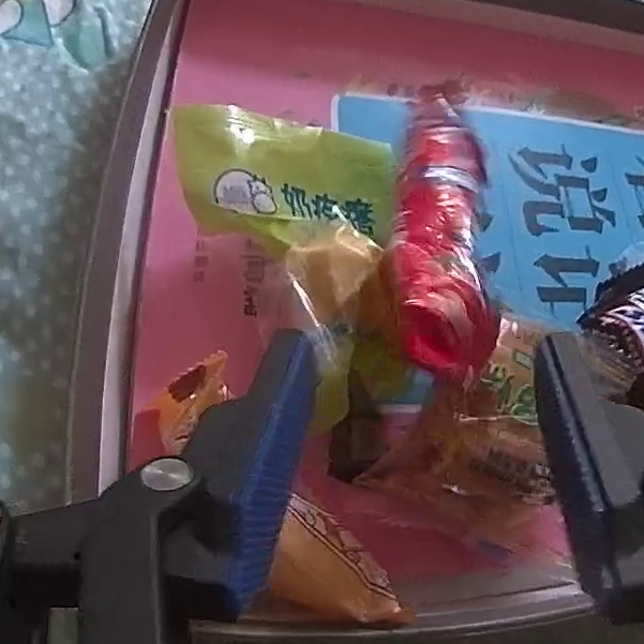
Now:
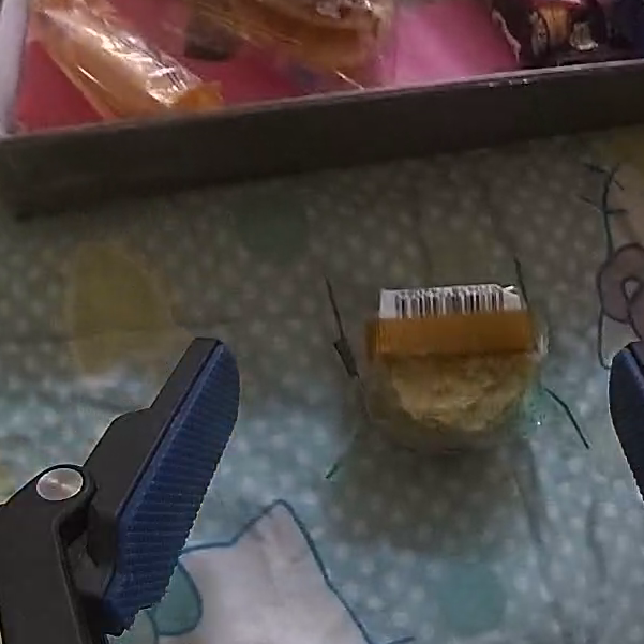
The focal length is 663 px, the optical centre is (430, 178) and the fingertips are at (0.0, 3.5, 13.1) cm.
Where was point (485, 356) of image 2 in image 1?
out of view
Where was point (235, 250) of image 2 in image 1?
out of view
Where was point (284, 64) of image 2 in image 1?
[472, 541]
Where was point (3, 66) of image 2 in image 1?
[109, 450]
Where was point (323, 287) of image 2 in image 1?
out of view
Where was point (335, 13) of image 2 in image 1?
[539, 501]
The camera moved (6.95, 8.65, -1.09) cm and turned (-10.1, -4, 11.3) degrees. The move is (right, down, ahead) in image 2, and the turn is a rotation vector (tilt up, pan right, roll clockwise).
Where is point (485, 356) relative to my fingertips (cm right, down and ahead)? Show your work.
Same point in image 1: out of view, so can't triangulate
Depth ≈ 13.6 cm
Right of the camera ≈ 1.2 cm
Down from the camera ≈ 3.8 cm
Offset = (right, down, depth) − fingertips = (1.2, 3.8, 13.6) − (0.0, 3.5, 13.1) = (1.2, 0.3, 0.5) cm
Is that point where the fingertips would close? yes
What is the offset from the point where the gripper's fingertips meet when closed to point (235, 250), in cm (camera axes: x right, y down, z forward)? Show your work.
Same point in image 1: out of view, so can't triangulate
Depth ≈ 15.8 cm
Right of the camera ≈ -4.8 cm
Down from the camera ≈ 1.8 cm
Offset = (right, down, depth) − fingertips = (-4.8, 1.8, 15.8) − (0.0, 3.5, 13.1) = (-4.8, -1.7, 2.7) cm
Is that point where the fingertips would close? no
